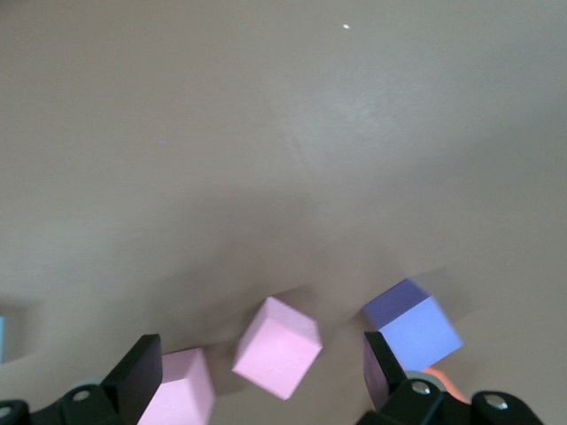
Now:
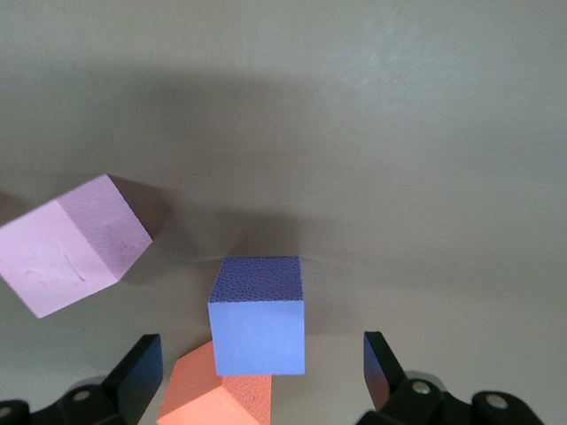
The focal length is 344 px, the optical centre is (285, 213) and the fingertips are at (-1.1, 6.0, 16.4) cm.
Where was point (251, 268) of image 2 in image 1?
[384, 301]
